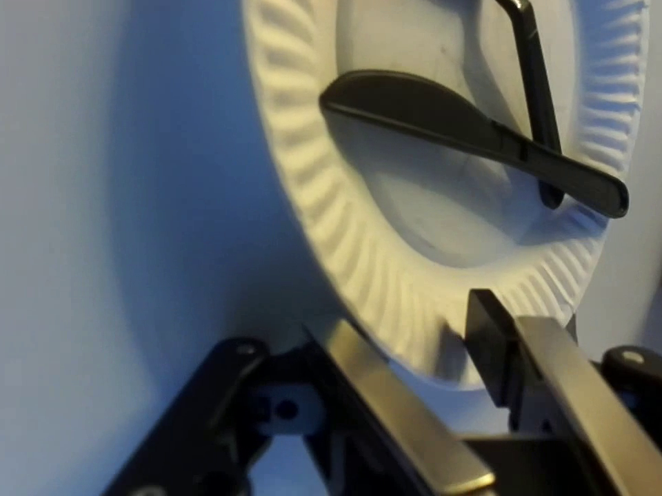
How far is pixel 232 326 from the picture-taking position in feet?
0.419

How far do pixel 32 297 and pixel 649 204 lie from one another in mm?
327

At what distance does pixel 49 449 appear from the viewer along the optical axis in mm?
105

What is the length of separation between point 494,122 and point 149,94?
10.1 centimetres

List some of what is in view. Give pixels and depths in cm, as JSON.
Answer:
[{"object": "plate", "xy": [336, 206], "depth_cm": 11.8}]

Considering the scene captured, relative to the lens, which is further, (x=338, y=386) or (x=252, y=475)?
(x=252, y=475)

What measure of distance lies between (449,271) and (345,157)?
0.060m

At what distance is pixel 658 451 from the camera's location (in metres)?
0.082

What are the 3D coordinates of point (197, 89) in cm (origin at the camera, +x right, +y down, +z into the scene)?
(-3.0, -3.6, 11.4)

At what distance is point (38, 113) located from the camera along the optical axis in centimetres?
9.6

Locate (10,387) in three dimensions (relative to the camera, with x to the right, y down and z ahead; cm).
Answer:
(-6.2, 2.7, 9.9)

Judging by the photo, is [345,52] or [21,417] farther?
[345,52]

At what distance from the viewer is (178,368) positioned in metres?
0.121

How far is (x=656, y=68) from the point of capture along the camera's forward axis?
28.5cm

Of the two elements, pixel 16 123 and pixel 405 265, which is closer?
pixel 16 123

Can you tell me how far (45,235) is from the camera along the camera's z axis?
0.099m

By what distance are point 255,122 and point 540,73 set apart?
0.107m

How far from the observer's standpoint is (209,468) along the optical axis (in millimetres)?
81
